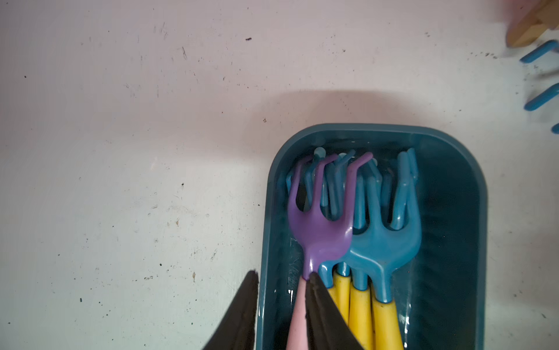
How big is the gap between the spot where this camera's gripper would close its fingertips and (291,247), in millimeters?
128

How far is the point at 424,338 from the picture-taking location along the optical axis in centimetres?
18.7

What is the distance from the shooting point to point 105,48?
0.855 ft

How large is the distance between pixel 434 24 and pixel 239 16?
0.727ft

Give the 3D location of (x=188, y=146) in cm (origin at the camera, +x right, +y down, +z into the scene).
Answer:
(-11.3, -2.9, 24.0)

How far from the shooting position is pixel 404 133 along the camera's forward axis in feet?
0.51

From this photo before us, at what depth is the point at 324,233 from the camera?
16.2cm

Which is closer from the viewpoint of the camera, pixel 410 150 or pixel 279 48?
pixel 410 150

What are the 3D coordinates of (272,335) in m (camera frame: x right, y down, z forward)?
(-0.008, 0.147, 0.188)

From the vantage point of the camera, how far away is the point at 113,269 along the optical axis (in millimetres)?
247

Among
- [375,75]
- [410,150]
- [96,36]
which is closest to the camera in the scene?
[410,150]

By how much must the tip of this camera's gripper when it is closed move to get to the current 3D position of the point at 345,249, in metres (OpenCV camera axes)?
(0.052, 0.007, 0.060)

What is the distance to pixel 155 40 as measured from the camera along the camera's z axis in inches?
9.92

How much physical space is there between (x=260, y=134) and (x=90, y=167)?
230mm

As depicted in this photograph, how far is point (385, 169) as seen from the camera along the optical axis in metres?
0.18

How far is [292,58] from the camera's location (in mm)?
229

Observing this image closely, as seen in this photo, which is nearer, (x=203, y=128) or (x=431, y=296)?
(x=431, y=296)

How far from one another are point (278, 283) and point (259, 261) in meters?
0.03

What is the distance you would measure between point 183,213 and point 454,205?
0.28 m

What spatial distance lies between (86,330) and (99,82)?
0.987 feet

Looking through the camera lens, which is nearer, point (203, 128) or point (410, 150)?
point (410, 150)

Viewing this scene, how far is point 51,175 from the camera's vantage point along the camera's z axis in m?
0.26

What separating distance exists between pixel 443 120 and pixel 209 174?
0.871 ft

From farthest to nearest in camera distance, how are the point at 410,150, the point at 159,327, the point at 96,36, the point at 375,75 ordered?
the point at 96,36 > the point at 159,327 > the point at 375,75 > the point at 410,150

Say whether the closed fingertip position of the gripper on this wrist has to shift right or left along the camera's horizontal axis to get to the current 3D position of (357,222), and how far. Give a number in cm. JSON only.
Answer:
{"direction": "right", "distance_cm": 6.7}

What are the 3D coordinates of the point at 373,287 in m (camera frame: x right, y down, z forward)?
(0.083, 0.095, 0.173)

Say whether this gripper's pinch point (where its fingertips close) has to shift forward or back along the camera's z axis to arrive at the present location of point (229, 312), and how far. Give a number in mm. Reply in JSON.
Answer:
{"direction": "back", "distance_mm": 27}
